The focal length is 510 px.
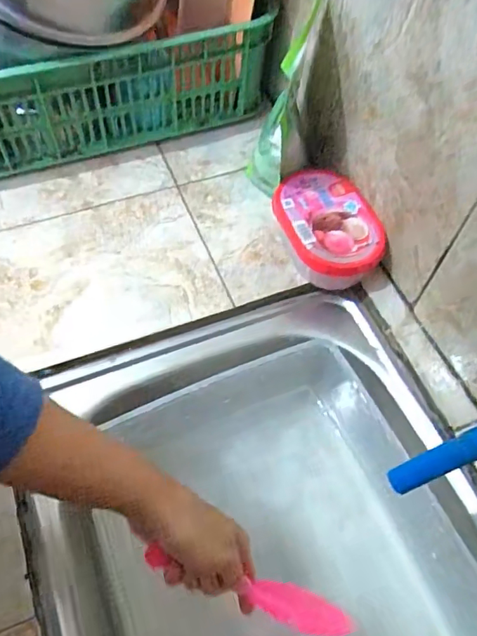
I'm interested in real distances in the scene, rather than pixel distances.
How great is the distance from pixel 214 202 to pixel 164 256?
4.05 inches

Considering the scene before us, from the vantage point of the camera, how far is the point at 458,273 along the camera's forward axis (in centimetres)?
46.6

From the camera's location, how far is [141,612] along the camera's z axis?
19.29 inches

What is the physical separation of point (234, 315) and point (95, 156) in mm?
288

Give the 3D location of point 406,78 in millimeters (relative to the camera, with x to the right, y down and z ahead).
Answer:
(151, -214, 454)

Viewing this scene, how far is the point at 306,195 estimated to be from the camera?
1.895 feet

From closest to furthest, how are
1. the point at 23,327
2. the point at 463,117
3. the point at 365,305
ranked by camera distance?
the point at 463,117, the point at 23,327, the point at 365,305

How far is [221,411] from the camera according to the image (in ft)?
1.864

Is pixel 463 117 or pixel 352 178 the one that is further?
pixel 352 178

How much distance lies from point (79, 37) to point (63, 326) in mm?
312

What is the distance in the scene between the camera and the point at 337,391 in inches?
22.26

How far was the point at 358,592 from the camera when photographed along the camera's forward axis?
0.535 meters

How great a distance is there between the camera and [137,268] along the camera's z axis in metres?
0.569

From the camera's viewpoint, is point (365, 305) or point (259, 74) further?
point (259, 74)

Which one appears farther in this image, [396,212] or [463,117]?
[396,212]

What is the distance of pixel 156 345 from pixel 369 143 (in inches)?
12.18

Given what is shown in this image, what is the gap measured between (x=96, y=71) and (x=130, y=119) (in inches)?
3.50

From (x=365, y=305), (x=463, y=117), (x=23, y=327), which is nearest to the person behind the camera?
(x=463, y=117)

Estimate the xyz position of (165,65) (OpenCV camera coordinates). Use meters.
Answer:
(-0.084, -0.291, 0.586)

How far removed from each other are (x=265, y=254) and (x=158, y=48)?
255 mm

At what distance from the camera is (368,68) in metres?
0.500

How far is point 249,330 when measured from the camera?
1.844ft

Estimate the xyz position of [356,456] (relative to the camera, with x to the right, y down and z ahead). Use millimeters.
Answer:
(133, 156, 571)
